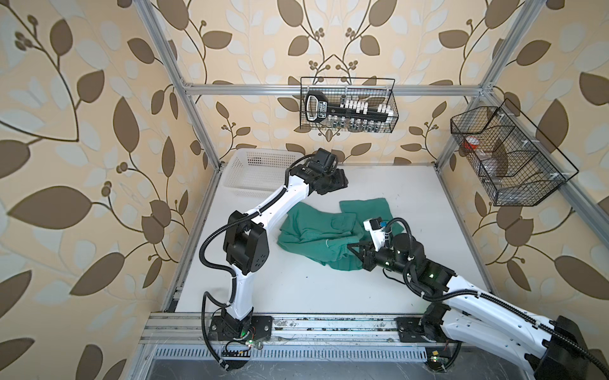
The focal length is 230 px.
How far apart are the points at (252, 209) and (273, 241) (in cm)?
44.6
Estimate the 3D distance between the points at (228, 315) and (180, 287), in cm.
33.3
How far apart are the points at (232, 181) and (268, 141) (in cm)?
25.7
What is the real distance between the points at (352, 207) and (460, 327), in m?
0.567
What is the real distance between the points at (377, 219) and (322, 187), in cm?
19.7
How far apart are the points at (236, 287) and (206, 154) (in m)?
0.814
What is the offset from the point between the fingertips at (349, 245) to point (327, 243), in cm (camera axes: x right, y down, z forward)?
-6.8, -0.6, 0.6
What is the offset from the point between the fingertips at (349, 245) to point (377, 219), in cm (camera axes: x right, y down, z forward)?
6.9, -9.7, -8.8
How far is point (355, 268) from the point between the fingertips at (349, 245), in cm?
16.7
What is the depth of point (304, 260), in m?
0.912
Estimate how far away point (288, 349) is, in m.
0.724
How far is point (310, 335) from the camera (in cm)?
74.7
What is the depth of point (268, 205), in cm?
54.2
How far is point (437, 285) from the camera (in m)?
0.552
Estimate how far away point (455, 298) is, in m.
0.526
